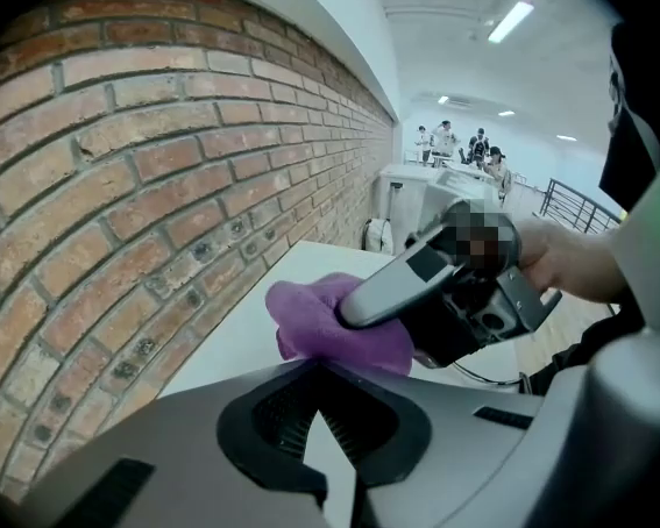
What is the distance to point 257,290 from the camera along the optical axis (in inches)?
16.36

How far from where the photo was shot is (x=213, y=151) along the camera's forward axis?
0.257m

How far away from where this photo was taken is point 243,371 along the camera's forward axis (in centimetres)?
26.1

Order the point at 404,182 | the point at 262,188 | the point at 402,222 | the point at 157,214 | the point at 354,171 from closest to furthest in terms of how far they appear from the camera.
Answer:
the point at 157,214, the point at 262,188, the point at 354,171, the point at 404,182, the point at 402,222

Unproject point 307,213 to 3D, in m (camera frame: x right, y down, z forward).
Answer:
(-0.079, -0.185, 0.627)

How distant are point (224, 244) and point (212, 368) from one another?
9.74 inches

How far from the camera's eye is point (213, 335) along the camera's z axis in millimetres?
309

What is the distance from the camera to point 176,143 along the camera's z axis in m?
0.190

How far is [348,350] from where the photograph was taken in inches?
3.94

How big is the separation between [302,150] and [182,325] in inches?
22.87

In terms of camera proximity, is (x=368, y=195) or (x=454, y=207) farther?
(x=368, y=195)

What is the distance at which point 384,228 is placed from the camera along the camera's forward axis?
1.539 metres

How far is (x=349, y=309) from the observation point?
0.360ft

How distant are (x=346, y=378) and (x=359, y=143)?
4.417ft

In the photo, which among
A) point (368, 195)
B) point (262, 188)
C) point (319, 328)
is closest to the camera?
point (319, 328)

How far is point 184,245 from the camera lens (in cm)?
24.4

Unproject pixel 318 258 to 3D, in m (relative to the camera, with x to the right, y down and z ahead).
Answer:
(-0.034, -0.016, 0.515)

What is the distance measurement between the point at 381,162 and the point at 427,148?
2.387 metres

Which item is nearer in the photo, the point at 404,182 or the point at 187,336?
the point at 187,336

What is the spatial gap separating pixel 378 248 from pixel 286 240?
3.771 feet

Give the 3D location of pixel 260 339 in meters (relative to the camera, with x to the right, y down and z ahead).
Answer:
(-0.138, 0.150, 0.316)

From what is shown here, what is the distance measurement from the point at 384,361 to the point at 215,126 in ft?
1.408
